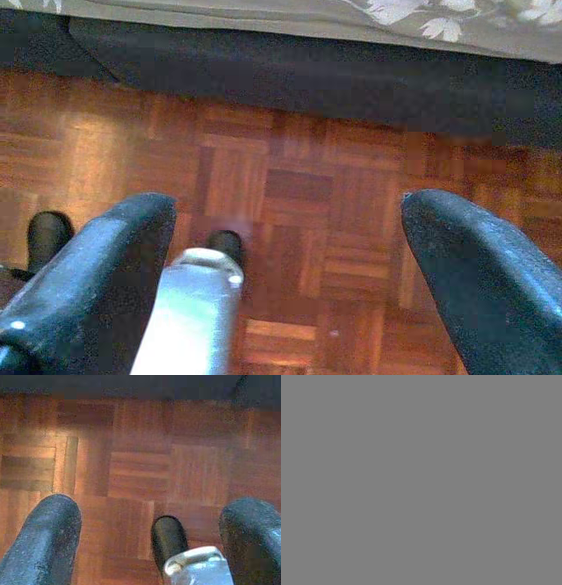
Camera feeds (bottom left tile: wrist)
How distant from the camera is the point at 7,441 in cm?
72.7

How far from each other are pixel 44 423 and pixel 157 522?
34.8 cm

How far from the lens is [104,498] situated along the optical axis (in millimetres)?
700

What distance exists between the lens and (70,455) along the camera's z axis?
714mm

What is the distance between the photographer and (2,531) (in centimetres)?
70.8

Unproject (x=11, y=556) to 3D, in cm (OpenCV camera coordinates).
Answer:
(-2.8, 1.7, 6.5)

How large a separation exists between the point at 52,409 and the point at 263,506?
2.292 ft

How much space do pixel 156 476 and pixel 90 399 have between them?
0.768 ft

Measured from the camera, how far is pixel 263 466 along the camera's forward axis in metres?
0.680

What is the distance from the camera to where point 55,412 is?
72.4 centimetres

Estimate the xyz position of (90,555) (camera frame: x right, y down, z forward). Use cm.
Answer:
(-11.2, 17.1, 69.1)

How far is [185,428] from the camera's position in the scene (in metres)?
0.698

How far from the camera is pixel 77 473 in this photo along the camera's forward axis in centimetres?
71.0

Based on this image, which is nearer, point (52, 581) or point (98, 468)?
point (52, 581)

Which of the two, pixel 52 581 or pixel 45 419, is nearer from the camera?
pixel 52 581

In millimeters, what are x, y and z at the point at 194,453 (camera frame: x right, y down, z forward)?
(120, -59, 693)

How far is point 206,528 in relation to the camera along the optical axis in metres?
0.677

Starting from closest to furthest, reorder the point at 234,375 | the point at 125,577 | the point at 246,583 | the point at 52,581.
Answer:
the point at 52,581 < the point at 246,583 < the point at 234,375 < the point at 125,577

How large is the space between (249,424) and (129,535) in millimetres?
356

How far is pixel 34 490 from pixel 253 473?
0.493m

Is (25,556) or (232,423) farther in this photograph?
(232,423)

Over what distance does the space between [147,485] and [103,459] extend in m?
0.117

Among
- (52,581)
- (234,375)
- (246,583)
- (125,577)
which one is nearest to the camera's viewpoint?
(52,581)
